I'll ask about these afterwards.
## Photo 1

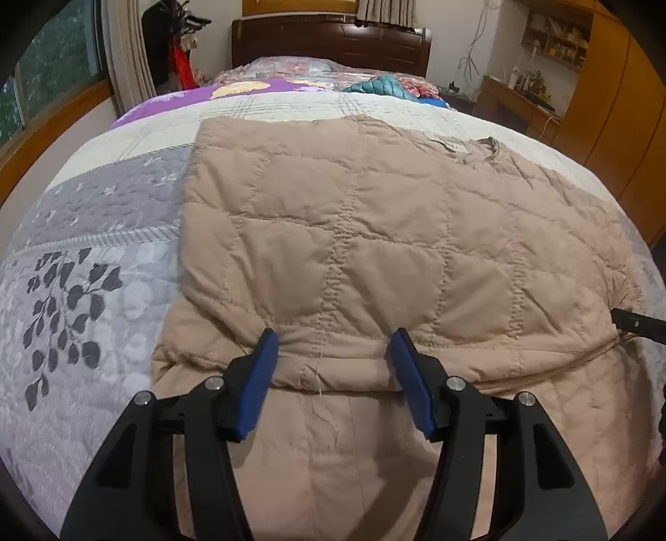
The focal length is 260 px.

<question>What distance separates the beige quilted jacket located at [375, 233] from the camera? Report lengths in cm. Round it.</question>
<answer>Roughly 13 cm from the viewpoint.</answer>
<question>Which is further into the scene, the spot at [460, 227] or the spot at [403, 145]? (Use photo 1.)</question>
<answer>That's the spot at [403, 145].</answer>
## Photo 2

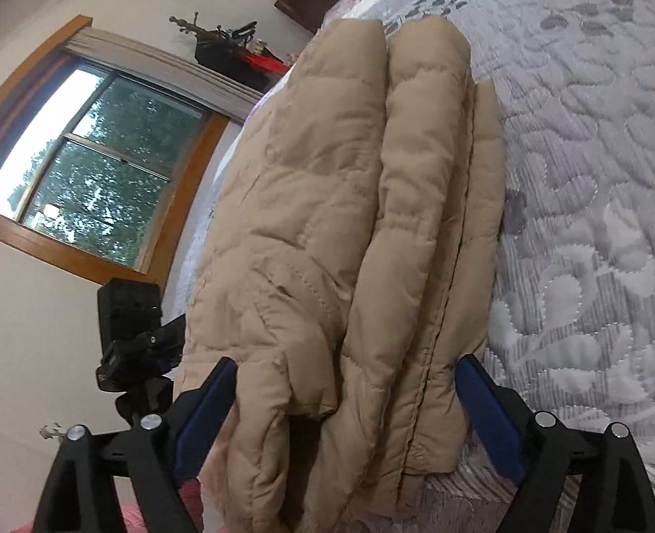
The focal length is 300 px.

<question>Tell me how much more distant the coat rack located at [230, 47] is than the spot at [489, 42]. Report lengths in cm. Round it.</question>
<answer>It's 164 cm deeper.</answer>
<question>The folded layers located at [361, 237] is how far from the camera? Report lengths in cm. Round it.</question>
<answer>Roughly 10 cm from the viewpoint.</answer>
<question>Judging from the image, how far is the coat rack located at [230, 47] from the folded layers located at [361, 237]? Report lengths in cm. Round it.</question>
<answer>Best guess: 253 cm.</answer>
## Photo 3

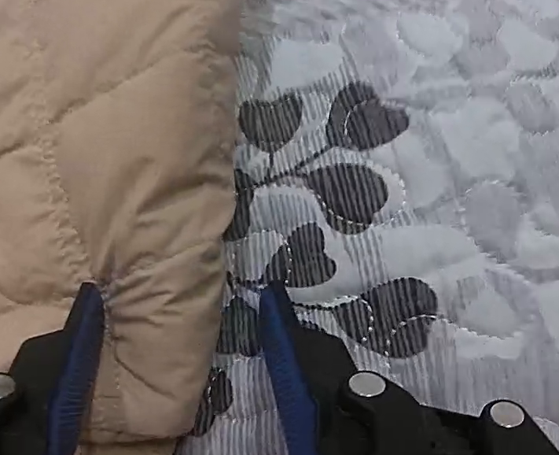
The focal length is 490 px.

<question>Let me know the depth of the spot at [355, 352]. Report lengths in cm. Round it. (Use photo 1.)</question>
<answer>The camera is 11 cm from the spot at [355, 352].</answer>
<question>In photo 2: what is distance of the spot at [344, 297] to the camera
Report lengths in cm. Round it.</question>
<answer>I'd estimate 10 cm.</answer>
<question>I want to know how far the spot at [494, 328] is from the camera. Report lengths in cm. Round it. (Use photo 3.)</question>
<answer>That's 11 cm.</answer>
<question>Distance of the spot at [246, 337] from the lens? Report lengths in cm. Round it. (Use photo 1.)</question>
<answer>That's 11 cm.</answer>
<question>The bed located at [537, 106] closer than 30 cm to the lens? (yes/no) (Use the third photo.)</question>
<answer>Yes.</answer>
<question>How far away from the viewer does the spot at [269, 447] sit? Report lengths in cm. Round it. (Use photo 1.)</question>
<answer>Somewhere near 8 cm.</answer>
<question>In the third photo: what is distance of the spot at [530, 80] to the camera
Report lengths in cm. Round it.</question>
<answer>Close to 13 cm.</answer>
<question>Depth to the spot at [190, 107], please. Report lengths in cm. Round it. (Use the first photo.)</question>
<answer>It's 33 cm away.</answer>
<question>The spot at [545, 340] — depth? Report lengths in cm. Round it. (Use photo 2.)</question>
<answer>9 cm, roughly.</answer>
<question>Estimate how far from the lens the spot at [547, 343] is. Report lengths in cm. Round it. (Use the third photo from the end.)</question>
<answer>Close to 11 cm.</answer>
